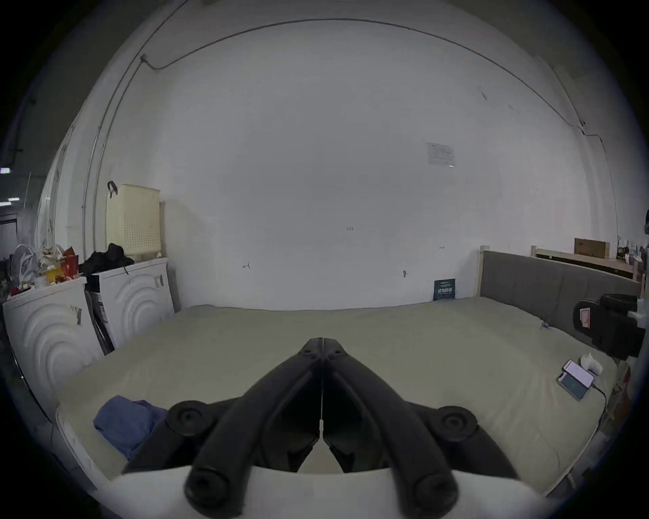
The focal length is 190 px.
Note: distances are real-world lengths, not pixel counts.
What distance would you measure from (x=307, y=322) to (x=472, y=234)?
1225mm

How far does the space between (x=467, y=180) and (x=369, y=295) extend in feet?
3.53

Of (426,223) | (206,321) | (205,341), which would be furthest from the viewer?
(426,223)

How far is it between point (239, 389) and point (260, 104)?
1.54 metres

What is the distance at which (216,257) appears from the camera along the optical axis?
3.681 ft

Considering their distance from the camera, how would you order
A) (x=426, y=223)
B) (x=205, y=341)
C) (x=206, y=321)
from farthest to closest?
(x=426, y=223) → (x=206, y=321) → (x=205, y=341)

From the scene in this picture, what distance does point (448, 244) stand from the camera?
1092 mm

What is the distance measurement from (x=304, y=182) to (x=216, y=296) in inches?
36.81

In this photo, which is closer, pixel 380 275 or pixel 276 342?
pixel 276 342

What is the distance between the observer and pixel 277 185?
106.0cm

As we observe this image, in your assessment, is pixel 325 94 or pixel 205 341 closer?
pixel 205 341

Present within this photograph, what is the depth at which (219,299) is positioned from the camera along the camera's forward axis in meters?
1.16

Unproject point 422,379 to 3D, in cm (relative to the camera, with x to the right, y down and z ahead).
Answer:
(28.4, 34.8, 44.5)

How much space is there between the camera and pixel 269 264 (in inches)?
44.14

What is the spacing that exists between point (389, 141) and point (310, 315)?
1157 millimetres

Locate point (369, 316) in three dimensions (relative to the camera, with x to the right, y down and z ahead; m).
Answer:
(0.232, 0.292, 0.962)

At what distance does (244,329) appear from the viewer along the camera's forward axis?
826mm

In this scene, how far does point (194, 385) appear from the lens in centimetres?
41.0

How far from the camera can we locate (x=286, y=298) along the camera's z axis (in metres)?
1.14

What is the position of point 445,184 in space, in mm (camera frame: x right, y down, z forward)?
(793, -500, 1042)

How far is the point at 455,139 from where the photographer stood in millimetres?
990

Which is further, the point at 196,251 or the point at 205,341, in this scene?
the point at 196,251

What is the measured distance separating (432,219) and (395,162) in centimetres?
42.4
